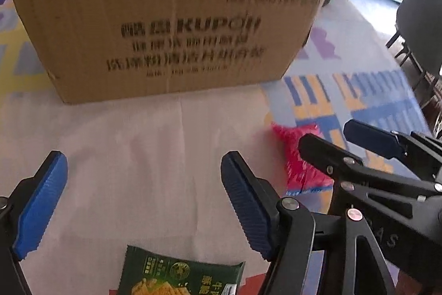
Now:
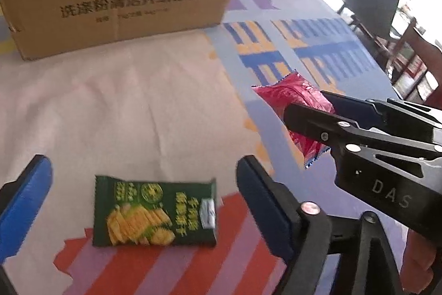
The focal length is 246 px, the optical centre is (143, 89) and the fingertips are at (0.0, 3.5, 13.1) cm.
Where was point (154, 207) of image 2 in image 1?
[179, 285]
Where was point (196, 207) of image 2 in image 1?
[218, 290]
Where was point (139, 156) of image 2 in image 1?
[173, 229]
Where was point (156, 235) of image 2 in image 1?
out of view
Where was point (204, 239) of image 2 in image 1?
out of view
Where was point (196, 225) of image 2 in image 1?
out of view
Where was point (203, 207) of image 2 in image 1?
[225, 291]
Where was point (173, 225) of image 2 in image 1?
out of view
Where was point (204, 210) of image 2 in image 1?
[225, 293]
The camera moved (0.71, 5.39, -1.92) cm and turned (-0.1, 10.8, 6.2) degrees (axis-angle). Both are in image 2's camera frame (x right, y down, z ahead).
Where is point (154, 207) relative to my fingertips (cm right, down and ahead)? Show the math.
Match in image 1: (179, 285)
Lens distortion: too large to triangulate
Estimated depth ≈ 15.3 cm
Right of the camera ≈ 0.7 cm
Down from the camera ≈ 7.9 cm
From the fingertips = (right, down, depth) − fingertips = (0.7, 7.9, 15.3) − (0.0, 3.5, 13.1) = (0.7, 4.4, 2.2) cm
Would the fingertips close on that exact spot? no
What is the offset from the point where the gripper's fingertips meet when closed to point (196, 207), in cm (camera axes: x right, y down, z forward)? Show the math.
Match in image 1: (218, 290)
Lens distortion: too large to triangulate
Estimated depth ≈ 15.2 cm
Right of the camera ≈ 3.6 cm
Down from the camera ≈ 8.1 cm
From the fingertips = (right, down, depth) − fingertips = (3.6, 8.1, 15.2) − (0.0, 3.5, 13.1) = (3.6, 4.6, 2.1) cm
Would the fingertips close on that exact spot? no
